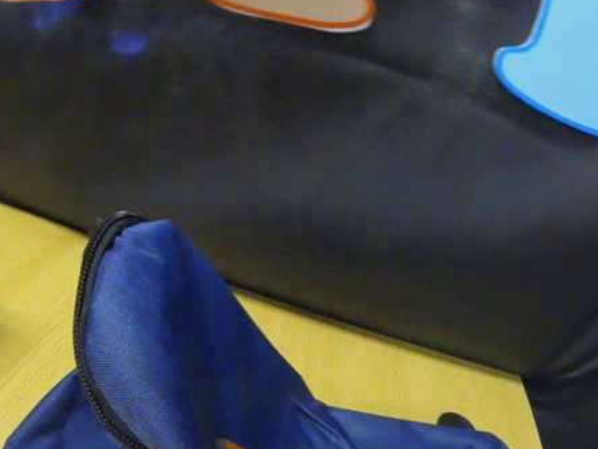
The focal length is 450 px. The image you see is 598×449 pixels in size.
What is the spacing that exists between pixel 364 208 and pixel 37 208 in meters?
0.405

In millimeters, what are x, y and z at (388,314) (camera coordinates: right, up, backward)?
(111, -120, -510)

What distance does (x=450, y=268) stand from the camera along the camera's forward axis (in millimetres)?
465

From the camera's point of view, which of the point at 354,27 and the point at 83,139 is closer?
the point at 354,27

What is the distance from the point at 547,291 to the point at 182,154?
45.7 cm

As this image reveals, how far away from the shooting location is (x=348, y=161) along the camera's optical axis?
1.355 ft

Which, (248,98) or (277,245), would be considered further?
(277,245)

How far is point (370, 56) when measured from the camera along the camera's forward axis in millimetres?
356

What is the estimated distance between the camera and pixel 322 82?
37.4 cm

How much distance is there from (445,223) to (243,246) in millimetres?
222

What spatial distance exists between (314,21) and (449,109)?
0.482 ft

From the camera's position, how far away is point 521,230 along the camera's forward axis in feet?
1.410

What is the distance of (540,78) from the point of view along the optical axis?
34.4 cm

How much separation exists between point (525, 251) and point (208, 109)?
37.3 cm

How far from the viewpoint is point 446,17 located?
1.079ft

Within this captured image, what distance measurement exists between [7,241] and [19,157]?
12.0 cm

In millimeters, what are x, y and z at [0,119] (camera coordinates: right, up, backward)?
(-342, 155, -414)

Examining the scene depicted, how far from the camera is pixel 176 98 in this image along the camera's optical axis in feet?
1.292

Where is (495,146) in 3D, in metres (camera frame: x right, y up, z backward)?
(0.192, 0.088, -0.387)

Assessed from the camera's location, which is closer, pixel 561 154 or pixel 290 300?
pixel 561 154

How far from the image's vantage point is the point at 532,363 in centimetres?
53.2
